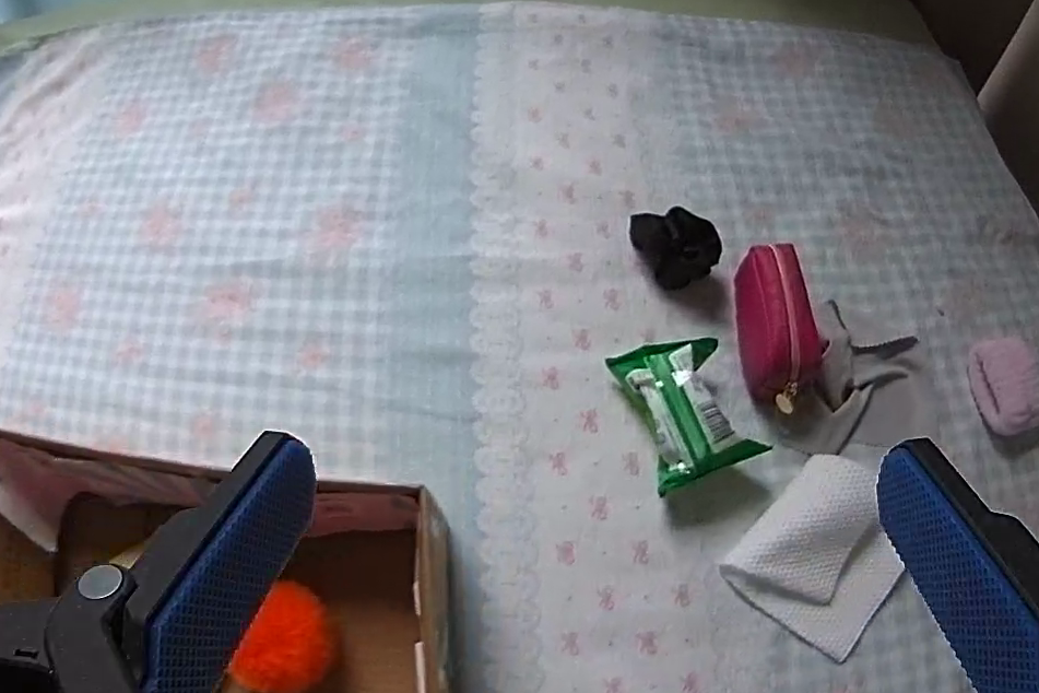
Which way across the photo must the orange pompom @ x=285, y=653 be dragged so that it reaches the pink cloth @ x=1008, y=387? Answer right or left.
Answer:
Right
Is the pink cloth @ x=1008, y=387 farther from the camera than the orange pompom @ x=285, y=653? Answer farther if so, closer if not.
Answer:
Farther
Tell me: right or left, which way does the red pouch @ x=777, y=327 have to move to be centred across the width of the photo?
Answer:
Left
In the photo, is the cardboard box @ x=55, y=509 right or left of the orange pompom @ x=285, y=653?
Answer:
Left
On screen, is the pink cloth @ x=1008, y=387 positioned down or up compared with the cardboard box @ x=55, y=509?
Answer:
Up
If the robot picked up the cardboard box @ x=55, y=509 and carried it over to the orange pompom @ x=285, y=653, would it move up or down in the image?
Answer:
Down
